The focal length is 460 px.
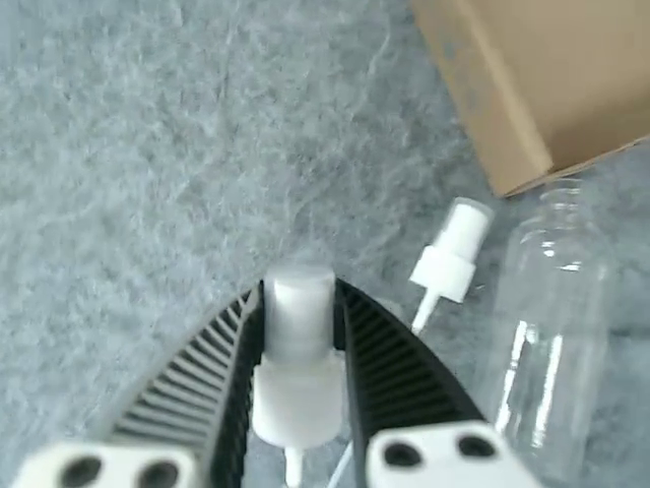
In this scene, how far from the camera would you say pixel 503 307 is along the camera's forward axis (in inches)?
7.69

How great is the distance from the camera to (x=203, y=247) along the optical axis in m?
0.216

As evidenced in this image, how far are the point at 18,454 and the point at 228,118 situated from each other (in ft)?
0.619

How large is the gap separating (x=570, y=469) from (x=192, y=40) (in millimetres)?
255

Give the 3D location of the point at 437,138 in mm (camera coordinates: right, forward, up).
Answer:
(52, 209, 49)

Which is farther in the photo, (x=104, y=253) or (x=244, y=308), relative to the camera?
(x=104, y=253)

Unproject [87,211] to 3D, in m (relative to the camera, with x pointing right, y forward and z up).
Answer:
(-0.115, 0.223, 0.017)

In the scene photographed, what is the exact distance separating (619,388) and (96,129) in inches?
10.30

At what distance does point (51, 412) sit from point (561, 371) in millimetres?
232

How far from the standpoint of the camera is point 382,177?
8.28 inches

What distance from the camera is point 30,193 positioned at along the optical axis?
0.227m

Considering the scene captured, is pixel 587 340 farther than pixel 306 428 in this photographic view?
Yes

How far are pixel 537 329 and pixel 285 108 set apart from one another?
0.488 feet

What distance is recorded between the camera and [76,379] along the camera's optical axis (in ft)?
0.719

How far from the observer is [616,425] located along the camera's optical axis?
0.616 feet

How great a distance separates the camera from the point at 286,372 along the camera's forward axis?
127 millimetres

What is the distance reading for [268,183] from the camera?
0.215m

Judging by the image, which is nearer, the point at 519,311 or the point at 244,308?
the point at 244,308

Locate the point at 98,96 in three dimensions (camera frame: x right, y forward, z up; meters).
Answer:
(-0.111, 0.225, 0.074)

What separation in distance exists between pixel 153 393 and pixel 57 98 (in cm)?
19.7

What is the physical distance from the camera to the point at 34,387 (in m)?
0.221
